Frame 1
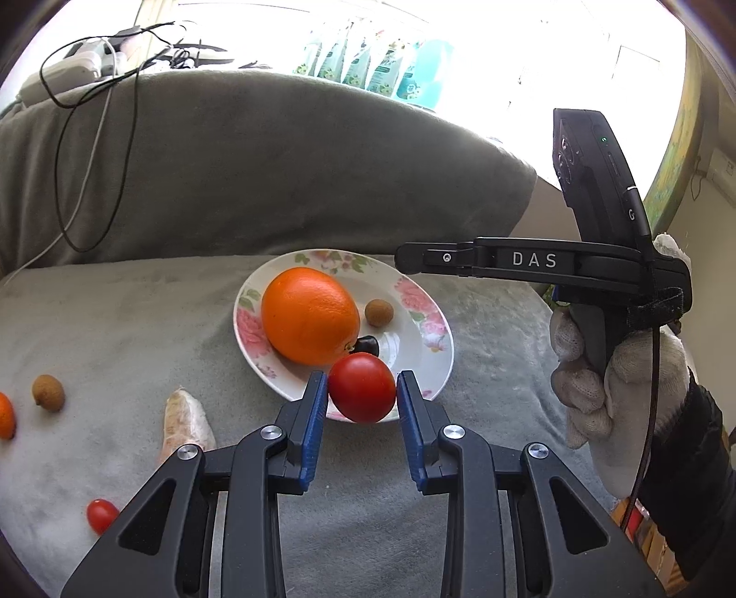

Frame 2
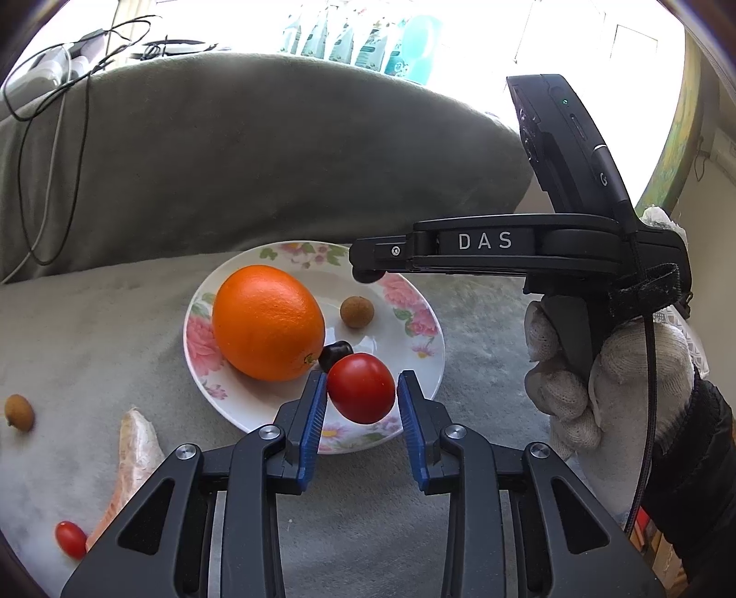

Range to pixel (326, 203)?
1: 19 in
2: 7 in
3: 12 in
3

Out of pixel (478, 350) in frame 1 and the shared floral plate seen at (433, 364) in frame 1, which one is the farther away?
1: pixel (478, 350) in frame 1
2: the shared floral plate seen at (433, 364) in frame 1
1

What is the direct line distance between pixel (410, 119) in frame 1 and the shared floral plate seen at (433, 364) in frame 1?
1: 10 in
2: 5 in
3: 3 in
1

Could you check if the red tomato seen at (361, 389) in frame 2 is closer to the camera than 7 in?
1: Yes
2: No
1

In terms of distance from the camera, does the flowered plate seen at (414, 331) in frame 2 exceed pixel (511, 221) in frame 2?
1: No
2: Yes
2

